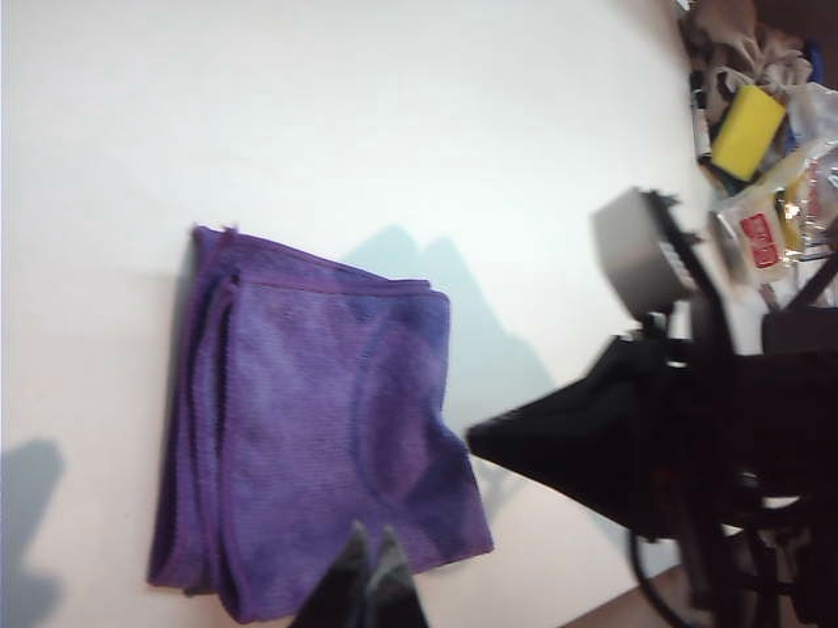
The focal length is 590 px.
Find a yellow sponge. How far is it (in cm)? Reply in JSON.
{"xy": [749, 131], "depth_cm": 78.0}
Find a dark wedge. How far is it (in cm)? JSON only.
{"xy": [474, 436], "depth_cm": 27.2}
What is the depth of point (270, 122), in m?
0.300
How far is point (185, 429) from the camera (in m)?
0.231
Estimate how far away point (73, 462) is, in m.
0.212
